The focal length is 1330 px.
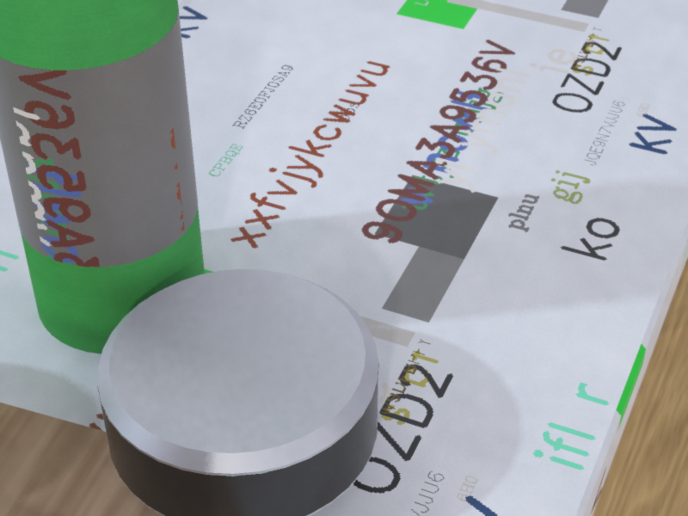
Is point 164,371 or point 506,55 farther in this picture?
point 506,55

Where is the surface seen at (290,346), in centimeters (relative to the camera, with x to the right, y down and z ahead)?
(-1.6, 2.7, 40.4)

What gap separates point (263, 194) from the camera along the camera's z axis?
51.8 centimetres

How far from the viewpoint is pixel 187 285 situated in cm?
42.5

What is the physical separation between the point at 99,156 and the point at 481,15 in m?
0.270

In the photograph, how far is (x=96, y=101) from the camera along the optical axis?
0.386 m

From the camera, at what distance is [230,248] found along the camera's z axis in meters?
0.495

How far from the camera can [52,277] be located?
437 millimetres

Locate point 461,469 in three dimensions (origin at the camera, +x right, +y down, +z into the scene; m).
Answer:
(0.037, 0.066, 0.416)

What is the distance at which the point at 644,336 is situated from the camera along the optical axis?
46.0 cm

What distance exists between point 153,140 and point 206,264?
0.091 meters

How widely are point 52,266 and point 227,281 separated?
58mm

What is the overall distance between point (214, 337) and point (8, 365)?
8.6 centimetres

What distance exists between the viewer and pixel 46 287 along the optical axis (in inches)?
17.44

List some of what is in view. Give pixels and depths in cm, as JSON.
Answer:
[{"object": "can", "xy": [240, 396], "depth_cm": 38.9}]

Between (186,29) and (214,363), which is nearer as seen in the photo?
(214,363)

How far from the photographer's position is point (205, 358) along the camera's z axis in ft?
1.314
